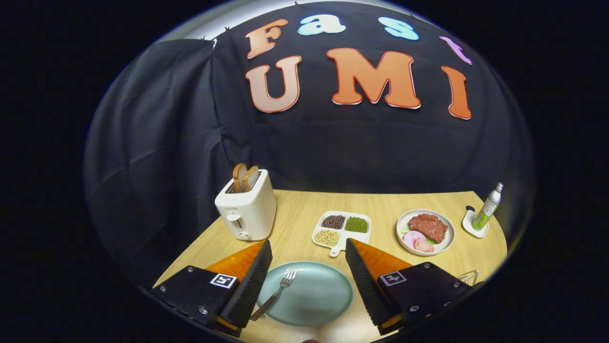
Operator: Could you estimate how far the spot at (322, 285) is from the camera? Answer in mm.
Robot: 252mm
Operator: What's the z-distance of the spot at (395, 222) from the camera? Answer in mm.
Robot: 419mm
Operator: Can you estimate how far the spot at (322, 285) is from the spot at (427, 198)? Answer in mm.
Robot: 541mm
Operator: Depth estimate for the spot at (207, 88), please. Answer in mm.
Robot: 620mm
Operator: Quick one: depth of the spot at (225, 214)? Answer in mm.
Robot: 342mm
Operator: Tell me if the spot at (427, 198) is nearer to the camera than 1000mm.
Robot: Yes
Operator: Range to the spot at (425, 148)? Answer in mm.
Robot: 494mm
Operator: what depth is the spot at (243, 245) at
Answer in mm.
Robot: 391mm
